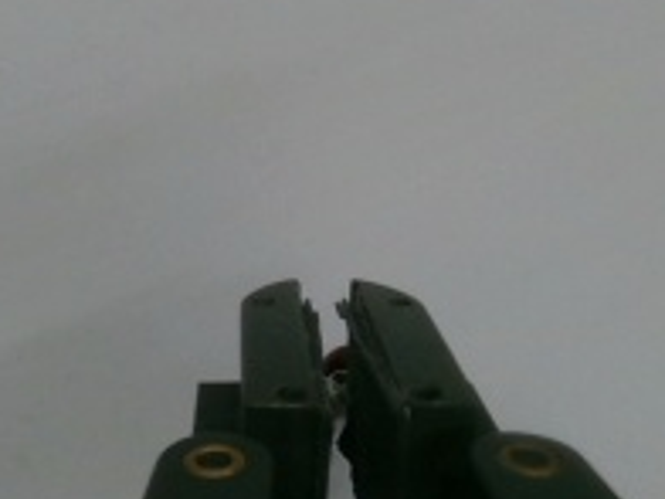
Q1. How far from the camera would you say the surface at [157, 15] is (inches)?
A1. 8 inches

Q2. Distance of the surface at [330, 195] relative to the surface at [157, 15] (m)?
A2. 0.07 meters

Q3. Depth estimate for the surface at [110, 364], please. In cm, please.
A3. 14 centimeters

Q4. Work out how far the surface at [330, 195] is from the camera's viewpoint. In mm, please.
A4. 175 millimeters

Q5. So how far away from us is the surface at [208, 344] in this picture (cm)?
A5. 15 centimeters

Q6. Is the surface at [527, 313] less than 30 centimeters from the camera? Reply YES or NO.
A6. YES

